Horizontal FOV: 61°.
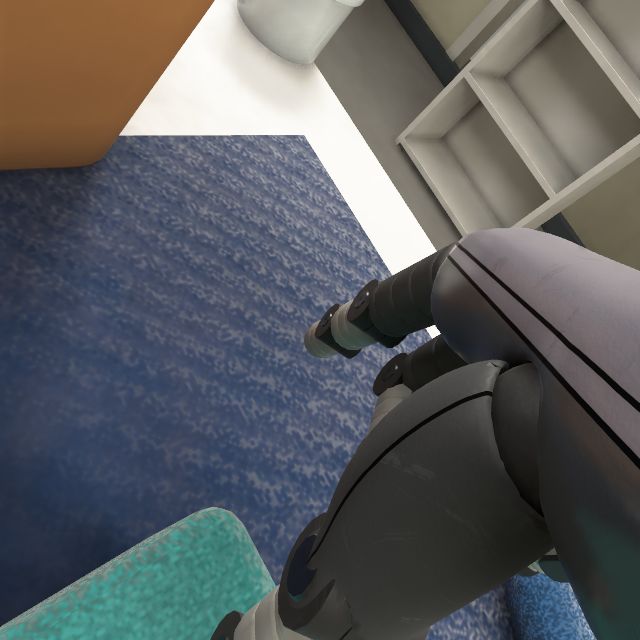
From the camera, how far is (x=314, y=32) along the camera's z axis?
56.1cm

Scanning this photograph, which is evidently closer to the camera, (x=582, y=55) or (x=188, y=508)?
(x=188, y=508)

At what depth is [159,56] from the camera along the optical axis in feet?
0.95

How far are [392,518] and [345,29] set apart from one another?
2.80 metres

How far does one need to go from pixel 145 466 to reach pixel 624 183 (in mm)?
2947

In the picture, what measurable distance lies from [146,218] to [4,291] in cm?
10.7

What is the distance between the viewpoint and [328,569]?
9.0 centimetres

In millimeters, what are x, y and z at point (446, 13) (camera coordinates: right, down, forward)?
(658, -1595, 2842)

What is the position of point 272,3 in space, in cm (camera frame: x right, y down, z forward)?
(-4.7, -31.3, 54.0)

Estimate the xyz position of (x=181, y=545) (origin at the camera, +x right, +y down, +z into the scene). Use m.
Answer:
(-0.044, 0.072, 0.174)

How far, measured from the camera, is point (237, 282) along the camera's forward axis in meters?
0.39

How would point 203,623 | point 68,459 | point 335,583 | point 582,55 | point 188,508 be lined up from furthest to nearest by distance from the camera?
point 582,55, point 188,508, point 68,459, point 203,623, point 335,583

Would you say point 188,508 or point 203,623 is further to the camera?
point 188,508

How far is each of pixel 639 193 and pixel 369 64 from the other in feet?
4.70

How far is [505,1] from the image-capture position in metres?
2.63

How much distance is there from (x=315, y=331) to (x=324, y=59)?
2320mm

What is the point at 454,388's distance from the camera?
8.0 cm

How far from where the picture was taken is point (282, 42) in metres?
0.56

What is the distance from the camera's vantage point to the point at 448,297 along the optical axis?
10.9 cm

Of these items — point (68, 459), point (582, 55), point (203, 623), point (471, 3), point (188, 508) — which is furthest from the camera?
point (471, 3)

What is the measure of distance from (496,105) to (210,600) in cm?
212.4

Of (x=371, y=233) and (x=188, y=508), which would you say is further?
(x=371, y=233)

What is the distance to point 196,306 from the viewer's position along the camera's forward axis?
354 millimetres
